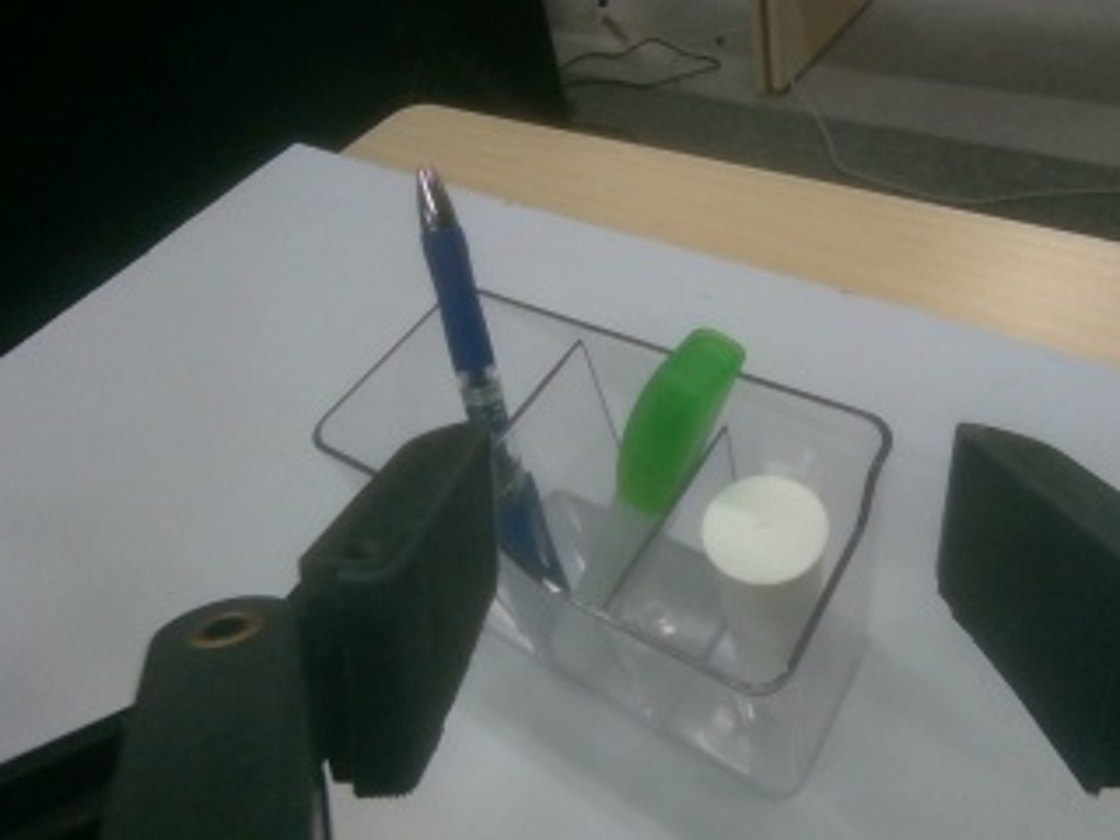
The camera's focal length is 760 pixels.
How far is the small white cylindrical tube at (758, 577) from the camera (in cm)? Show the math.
Real size ≈ 2.1 cm
Opposite edges: (719, 577), (820, 577)
Apparent size = 820 − 719 = 101 px
Distance = focal length × real size / apparent size = 760 × 2.1 / 101 = 15.8 cm
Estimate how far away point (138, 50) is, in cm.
74.9
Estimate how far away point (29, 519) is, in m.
0.334
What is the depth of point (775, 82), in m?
1.732
